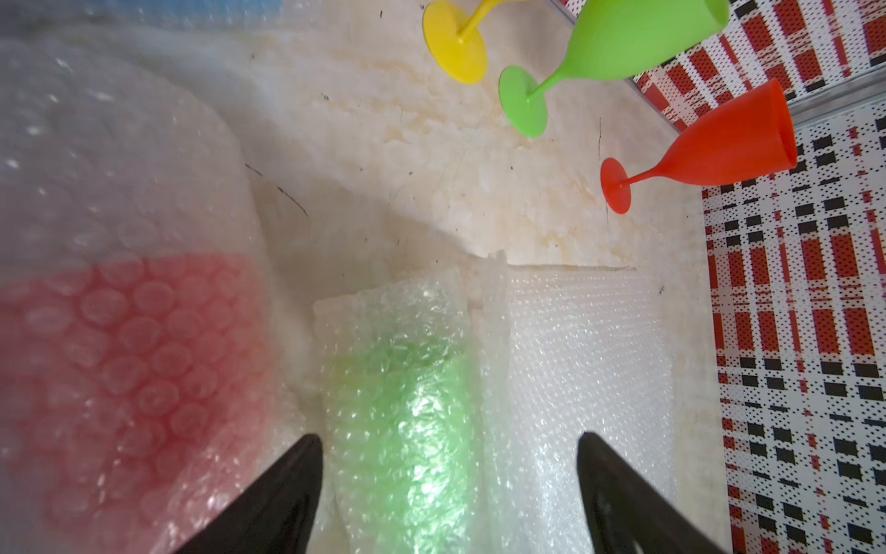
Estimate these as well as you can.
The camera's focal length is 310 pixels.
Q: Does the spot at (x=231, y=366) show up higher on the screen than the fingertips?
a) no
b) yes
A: b
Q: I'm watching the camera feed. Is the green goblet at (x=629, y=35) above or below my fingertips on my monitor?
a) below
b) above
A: b
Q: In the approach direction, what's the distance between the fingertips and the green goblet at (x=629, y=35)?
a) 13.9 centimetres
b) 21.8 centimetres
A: b
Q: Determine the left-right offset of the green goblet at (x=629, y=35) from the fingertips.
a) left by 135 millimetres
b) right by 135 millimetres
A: b
